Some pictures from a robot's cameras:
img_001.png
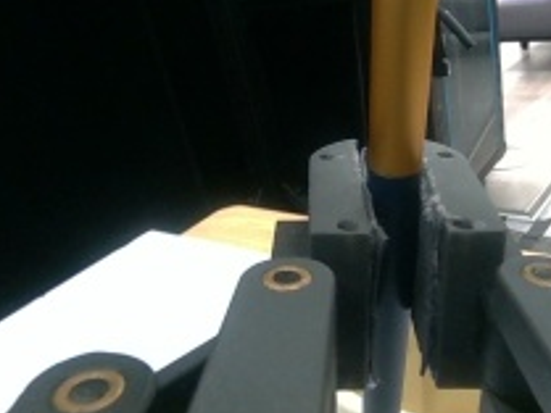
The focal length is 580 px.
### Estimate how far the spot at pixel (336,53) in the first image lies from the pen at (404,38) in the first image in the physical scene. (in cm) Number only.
130

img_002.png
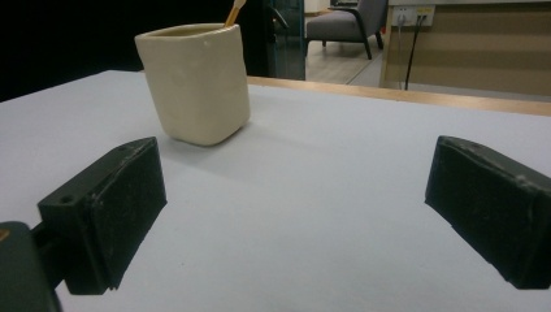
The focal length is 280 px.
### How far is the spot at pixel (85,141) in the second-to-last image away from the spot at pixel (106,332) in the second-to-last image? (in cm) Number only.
92

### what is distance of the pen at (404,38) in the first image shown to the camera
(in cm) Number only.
8

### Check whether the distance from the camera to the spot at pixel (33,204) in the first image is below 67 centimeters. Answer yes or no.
no

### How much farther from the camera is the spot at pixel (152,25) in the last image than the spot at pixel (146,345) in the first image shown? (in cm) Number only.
99

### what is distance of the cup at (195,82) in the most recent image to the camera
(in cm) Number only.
25

